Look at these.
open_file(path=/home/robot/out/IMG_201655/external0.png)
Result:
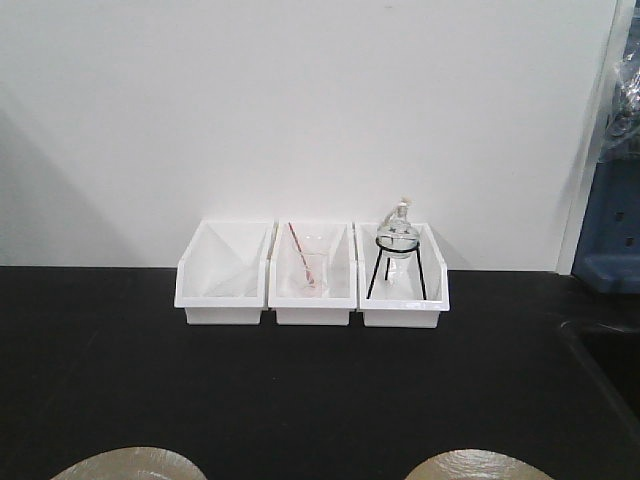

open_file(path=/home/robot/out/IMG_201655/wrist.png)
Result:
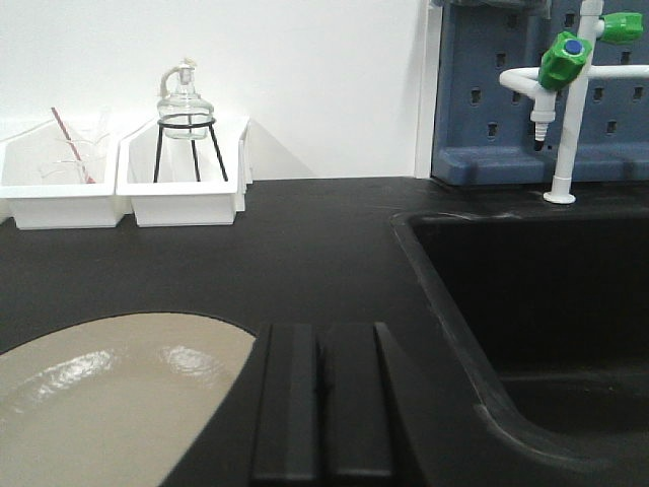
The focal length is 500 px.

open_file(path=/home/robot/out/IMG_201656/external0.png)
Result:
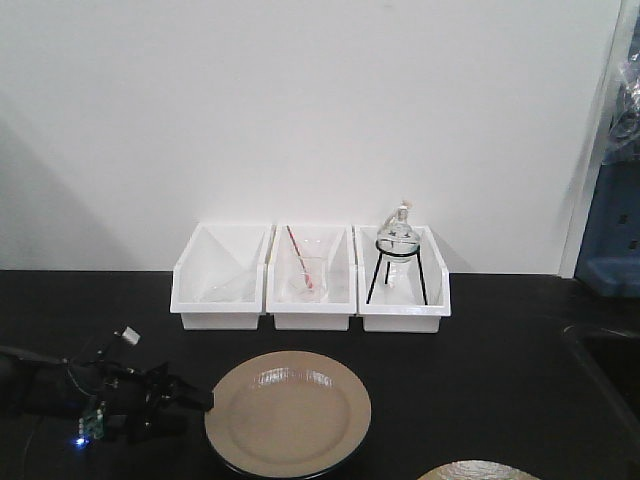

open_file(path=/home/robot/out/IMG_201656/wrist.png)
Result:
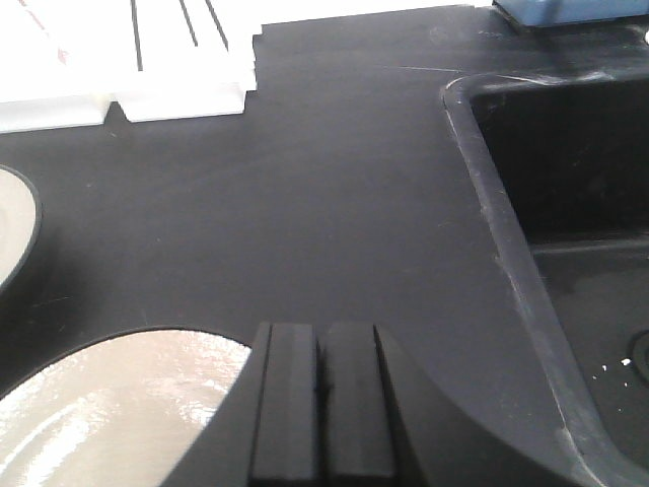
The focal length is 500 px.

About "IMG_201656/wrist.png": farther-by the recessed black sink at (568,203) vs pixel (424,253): 275mm
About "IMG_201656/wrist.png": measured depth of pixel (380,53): 623mm
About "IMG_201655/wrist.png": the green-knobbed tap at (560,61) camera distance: 506mm
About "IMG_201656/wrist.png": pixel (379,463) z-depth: 79mm
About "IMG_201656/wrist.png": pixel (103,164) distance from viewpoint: 513mm
